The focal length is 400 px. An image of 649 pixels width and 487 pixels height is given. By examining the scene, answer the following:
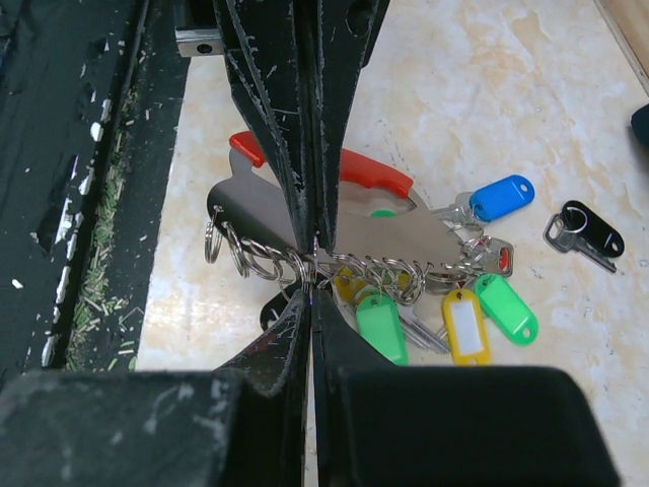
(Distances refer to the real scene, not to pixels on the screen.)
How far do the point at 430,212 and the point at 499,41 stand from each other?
15.4cm

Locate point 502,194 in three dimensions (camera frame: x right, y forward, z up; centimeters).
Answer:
(11.3, 25.1, 3.3)

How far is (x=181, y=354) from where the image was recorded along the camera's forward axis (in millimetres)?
208

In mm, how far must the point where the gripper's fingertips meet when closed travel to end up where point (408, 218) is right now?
89

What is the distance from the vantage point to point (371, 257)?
7.16 inches

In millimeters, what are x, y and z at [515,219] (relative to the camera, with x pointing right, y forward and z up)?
(124, 257, 18)

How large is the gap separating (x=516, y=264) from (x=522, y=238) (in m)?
0.018

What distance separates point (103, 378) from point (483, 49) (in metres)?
0.330

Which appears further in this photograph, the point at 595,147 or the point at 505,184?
the point at 595,147

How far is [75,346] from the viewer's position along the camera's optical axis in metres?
0.217

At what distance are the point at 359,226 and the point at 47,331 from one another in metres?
0.167

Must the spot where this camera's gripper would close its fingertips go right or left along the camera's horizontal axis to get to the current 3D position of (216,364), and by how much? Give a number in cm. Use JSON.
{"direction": "left", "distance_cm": 5.3}

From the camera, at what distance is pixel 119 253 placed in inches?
9.18

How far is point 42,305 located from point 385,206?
192mm

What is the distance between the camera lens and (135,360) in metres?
0.218

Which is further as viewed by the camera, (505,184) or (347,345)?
(505,184)

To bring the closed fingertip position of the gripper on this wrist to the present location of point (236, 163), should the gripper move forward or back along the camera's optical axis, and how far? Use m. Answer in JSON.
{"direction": "forward", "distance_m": 0.033}

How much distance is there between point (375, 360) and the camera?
84mm

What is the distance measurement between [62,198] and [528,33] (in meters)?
0.341

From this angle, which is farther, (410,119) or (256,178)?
(410,119)

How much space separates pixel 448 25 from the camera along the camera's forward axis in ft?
0.957

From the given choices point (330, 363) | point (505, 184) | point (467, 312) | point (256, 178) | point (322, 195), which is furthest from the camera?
point (505, 184)

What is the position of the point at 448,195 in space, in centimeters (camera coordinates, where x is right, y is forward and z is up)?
(8.0, 25.4, 3.3)

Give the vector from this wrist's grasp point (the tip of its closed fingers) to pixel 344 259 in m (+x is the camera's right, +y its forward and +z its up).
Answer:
(0.012, 0.017, 0.015)

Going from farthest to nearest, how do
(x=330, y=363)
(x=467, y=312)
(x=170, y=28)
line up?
1. (x=170, y=28)
2. (x=467, y=312)
3. (x=330, y=363)

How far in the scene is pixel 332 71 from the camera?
11.6 centimetres

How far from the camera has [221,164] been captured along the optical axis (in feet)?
0.784
